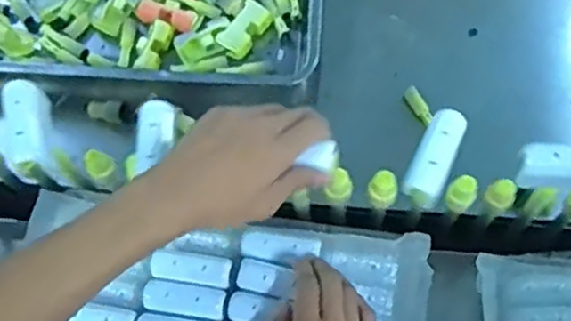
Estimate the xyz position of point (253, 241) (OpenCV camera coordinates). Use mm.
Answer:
(-30, 78, 671)

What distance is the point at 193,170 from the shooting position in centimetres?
53.2

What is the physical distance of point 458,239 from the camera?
2.465ft

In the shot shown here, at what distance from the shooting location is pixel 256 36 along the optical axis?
3.077ft

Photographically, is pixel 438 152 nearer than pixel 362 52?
Yes

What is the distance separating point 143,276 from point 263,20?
1.308 feet

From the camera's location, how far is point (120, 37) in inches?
36.93

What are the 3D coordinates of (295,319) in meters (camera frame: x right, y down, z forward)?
(0.009, 0.137, 0.592)

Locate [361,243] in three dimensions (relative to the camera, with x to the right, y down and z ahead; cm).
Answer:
(7.5, 8.2, 68.8)

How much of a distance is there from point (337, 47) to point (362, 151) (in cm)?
14.2

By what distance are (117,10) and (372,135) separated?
36.4 centimetres

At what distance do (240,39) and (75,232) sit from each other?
1.520 ft

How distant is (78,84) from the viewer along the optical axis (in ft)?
2.987

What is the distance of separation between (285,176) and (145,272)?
7.95 inches

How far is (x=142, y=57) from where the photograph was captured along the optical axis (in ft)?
2.981

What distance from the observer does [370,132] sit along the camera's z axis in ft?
2.906

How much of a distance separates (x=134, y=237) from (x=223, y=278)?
0.524 feet

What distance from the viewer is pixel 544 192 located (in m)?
0.655

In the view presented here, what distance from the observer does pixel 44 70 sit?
892 millimetres
